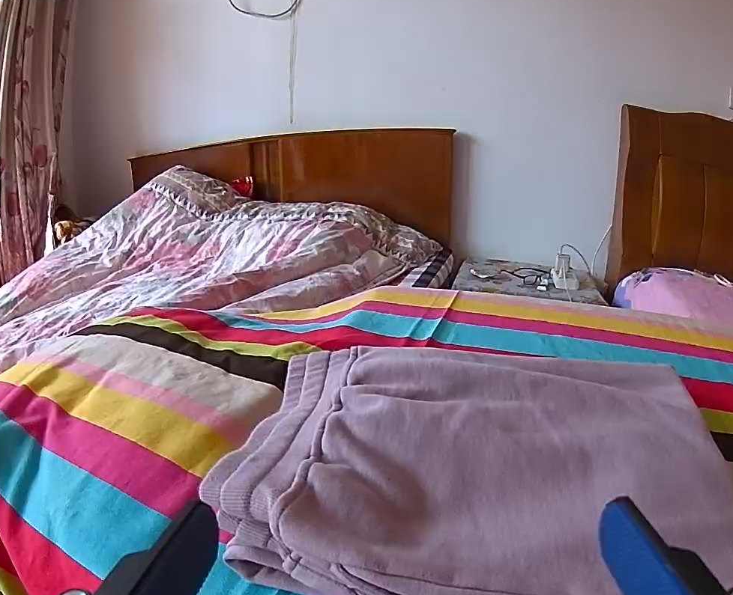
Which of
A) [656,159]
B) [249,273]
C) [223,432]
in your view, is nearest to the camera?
[223,432]

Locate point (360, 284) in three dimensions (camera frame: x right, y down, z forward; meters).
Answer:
(-0.018, -0.036, 1.312)

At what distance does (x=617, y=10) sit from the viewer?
4.332 ft

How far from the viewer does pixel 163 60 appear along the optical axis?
1863mm

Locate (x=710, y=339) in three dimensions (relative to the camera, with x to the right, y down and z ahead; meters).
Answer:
(0.484, 0.040, 0.524)

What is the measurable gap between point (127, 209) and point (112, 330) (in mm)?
1363

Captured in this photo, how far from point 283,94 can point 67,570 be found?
187.7cm

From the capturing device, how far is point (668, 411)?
0.945 feet

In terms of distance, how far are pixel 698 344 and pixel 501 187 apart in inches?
49.58

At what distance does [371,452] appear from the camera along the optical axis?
26.6 centimetres

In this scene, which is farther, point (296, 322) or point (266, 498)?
point (296, 322)

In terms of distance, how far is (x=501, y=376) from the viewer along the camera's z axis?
0.33 m

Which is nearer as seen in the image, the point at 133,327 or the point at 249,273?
the point at 133,327

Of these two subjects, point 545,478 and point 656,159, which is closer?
point 545,478

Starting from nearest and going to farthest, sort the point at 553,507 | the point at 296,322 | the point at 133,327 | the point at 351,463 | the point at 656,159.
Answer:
the point at 553,507
the point at 351,463
the point at 133,327
the point at 296,322
the point at 656,159

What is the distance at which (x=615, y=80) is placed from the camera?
55.58 inches

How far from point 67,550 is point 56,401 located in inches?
7.35

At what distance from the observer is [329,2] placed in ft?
5.30

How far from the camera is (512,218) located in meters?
1.70

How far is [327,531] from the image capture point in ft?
0.68

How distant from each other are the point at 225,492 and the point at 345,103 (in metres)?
1.75

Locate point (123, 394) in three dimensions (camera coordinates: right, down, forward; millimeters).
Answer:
(-235, 84, 394)

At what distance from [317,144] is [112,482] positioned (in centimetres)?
165.2
